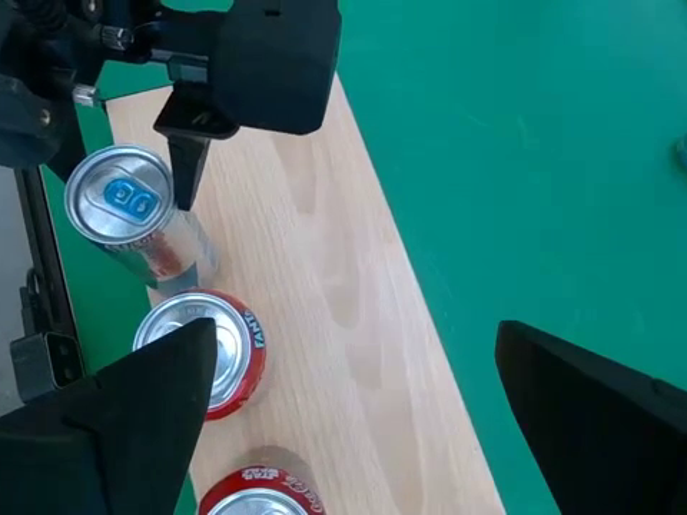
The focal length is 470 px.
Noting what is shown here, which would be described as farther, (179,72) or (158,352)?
(179,72)

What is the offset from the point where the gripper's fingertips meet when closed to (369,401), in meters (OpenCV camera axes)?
(0.015, 0.084, 0.224)

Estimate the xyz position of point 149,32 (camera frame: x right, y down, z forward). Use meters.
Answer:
(-0.070, -0.081, 0.162)

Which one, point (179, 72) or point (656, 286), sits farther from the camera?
point (656, 286)

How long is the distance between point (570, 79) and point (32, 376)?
0.549 m

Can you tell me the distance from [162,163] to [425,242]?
0.846ft

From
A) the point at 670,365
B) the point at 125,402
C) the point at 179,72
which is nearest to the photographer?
the point at 125,402

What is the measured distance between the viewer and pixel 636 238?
17.52 inches

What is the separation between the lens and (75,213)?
0.209 meters

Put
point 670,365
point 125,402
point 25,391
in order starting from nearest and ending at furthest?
point 125,402, point 25,391, point 670,365

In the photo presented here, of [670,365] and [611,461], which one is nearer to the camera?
[611,461]

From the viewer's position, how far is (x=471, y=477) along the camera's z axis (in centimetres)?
32.8

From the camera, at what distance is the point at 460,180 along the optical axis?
0.443 metres

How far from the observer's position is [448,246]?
16.67 inches

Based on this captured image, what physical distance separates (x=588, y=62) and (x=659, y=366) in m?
0.309

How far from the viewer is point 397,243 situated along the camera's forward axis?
0.366 meters

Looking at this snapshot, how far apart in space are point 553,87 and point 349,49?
21.0 cm

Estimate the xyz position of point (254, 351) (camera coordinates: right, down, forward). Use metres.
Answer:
(-0.043, 0.044, 0.217)

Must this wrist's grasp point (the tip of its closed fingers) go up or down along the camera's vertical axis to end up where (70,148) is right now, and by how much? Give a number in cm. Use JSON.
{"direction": "up", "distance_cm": 7.2}

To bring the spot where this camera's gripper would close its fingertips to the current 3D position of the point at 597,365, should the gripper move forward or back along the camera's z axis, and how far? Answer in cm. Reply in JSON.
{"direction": "back", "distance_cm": 2.7}

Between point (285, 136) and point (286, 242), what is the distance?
9.4 cm

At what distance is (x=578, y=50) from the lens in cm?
50.1

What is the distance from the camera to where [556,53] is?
19.56 inches

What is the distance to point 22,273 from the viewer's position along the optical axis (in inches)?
43.24

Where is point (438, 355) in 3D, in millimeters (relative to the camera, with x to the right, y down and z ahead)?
(69, 72, 346)

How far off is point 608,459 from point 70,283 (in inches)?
15.86

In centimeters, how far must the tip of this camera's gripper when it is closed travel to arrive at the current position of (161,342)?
4.4
